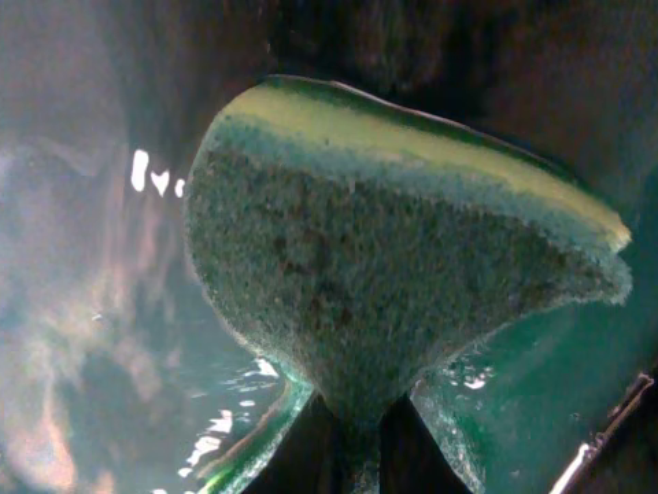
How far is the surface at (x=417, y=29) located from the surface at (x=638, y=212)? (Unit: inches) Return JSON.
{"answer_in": 2.0}
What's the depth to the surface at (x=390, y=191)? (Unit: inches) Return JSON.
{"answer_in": 2.5}
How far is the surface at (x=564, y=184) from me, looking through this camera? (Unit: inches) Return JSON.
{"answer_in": 2.8}
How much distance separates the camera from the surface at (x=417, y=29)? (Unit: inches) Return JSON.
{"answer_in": 2.6}
